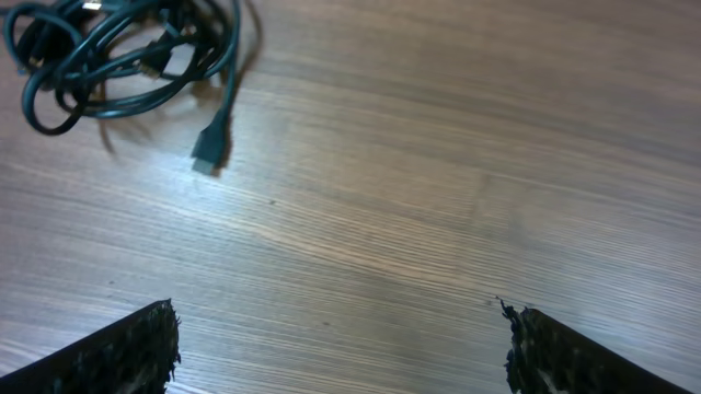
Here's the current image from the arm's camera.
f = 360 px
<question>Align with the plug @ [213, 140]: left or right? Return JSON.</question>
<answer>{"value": "left"}</answer>
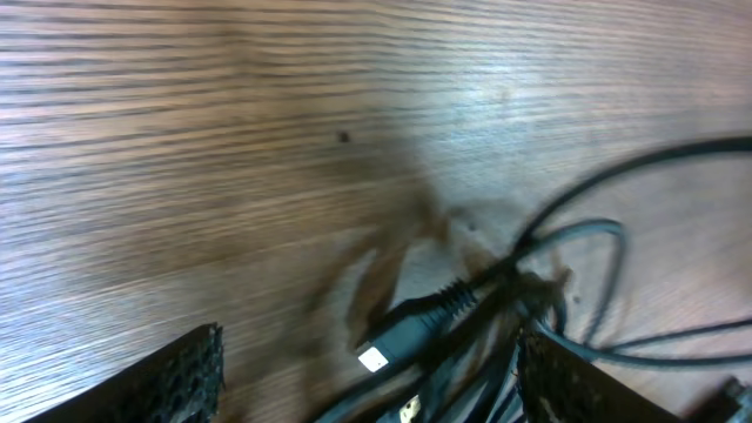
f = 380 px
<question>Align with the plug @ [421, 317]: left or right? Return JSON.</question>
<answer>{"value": "right"}</answer>
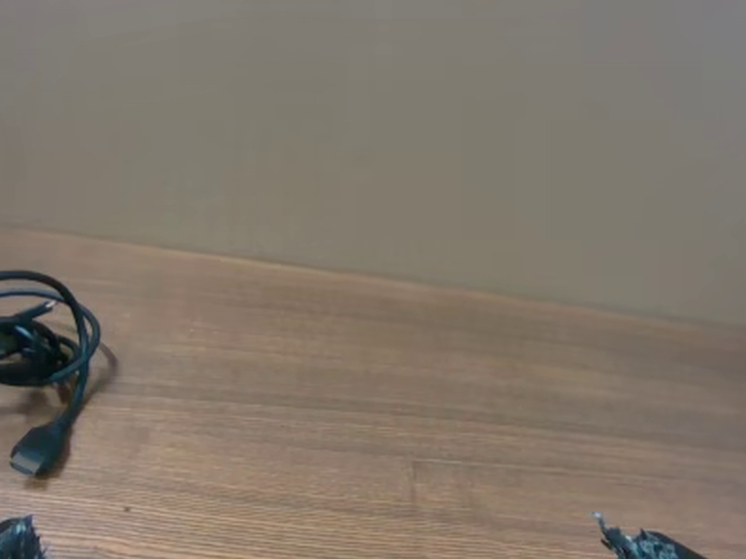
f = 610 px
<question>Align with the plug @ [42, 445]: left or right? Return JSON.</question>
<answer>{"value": "left"}</answer>
